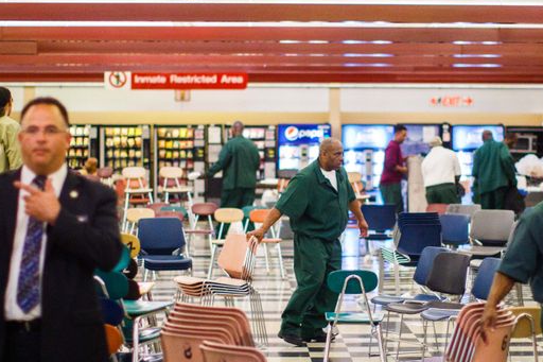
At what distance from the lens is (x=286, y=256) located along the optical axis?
17.8m

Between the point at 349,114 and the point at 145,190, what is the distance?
789cm

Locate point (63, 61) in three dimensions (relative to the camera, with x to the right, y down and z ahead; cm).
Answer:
(-331, -191, 1865)

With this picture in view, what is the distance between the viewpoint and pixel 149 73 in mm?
20585

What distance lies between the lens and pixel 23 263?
4012 mm

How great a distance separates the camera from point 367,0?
14084 mm

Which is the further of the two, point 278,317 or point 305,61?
point 305,61

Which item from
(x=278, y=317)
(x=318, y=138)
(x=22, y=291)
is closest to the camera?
(x=22, y=291)

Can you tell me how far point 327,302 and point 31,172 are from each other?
220 inches

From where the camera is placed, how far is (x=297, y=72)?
22.3 metres

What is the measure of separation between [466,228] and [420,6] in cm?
244

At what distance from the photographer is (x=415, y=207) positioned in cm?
2034

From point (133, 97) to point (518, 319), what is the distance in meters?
22.6

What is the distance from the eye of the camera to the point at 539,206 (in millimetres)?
5250

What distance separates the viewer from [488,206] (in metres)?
17.4

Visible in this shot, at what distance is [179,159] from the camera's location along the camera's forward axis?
27.7 m

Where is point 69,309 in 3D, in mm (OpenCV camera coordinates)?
(-685, 436, 3974)

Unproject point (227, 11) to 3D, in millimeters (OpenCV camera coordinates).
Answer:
(-470, -1822, 12507)

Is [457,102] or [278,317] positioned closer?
[278,317]

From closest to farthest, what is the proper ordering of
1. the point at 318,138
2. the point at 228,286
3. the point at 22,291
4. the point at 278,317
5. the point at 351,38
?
the point at 22,291
the point at 228,286
the point at 278,317
the point at 351,38
the point at 318,138

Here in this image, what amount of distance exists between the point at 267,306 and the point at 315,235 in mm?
3264

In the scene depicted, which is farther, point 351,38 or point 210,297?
point 351,38

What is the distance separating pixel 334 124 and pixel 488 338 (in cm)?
2258
